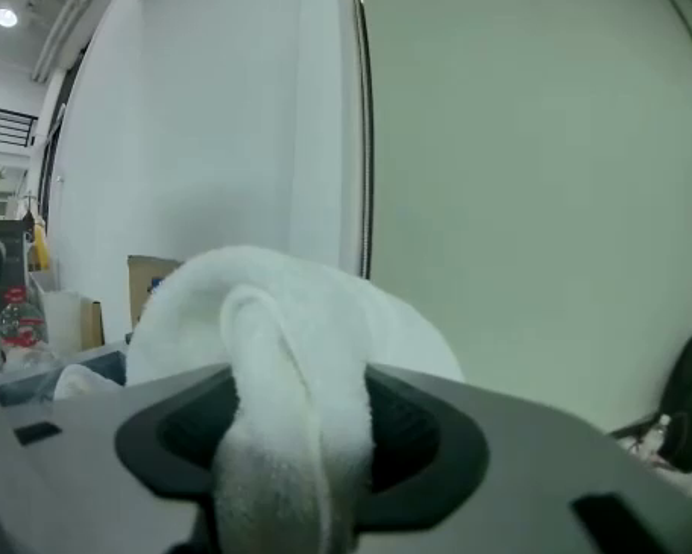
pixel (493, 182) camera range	464 millimetres
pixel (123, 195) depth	531 millimetres
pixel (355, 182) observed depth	458 millimetres
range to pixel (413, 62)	447 millimetres
